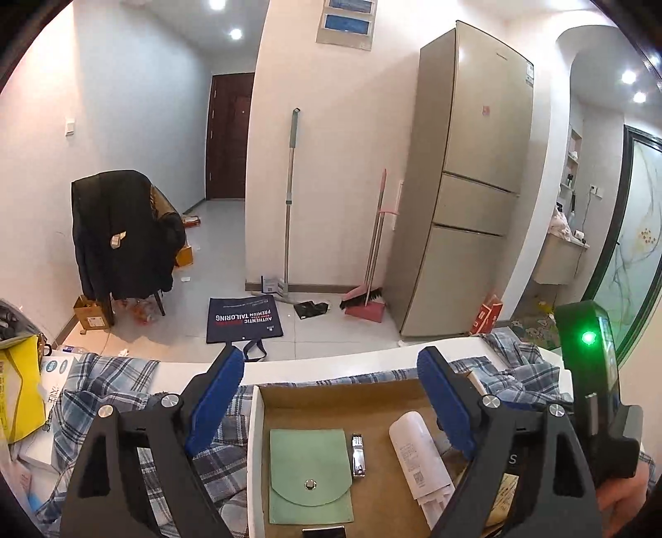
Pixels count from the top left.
the surface at 275,74 depth - 1.05 metres.
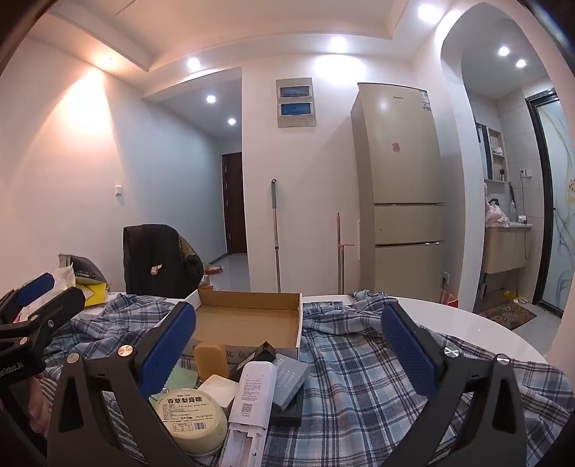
the surface at 396,199 depth - 1.21 metres.
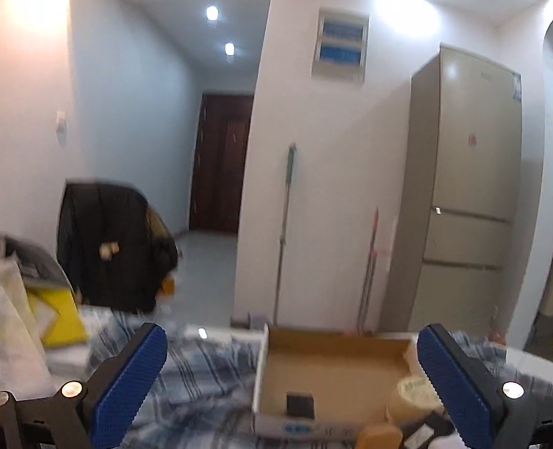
the surface at 498,394 depth - 0.05 metres.
